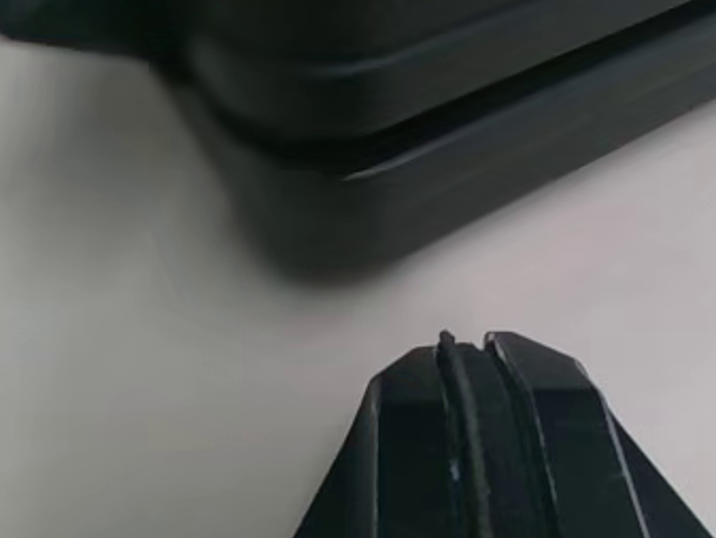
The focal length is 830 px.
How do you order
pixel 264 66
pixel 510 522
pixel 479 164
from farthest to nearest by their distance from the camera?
pixel 479 164 → pixel 264 66 → pixel 510 522

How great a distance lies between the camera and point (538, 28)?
89mm

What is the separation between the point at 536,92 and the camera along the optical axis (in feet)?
0.332

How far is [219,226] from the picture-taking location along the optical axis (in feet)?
0.393

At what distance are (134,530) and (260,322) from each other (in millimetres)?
30

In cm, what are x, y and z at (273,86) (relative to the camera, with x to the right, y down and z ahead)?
(-0.8, -1.8, 8.4)

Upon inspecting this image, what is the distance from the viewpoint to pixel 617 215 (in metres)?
0.117

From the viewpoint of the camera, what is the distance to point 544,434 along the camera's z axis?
0.066 metres

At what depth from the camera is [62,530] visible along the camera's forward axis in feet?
0.326

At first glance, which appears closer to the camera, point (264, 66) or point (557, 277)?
point (264, 66)

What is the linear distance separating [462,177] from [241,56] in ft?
0.116

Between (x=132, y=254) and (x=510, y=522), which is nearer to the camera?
(x=510, y=522)

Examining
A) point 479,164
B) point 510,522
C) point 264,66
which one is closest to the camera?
point 510,522

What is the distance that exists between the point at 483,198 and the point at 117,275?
0.168 feet

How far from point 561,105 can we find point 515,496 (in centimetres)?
6.0

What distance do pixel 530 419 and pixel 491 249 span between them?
5.0 centimetres

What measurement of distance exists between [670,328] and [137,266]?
0.238 ft

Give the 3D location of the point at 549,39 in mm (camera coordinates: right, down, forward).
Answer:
(21, -26, 92)

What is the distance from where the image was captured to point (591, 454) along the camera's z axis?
6.5 cm

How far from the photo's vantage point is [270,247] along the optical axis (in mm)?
114

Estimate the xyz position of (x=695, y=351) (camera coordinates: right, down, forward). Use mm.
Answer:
(44, 11, 105)

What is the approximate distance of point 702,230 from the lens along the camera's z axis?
115mm

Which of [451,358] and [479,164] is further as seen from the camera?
[479,164]
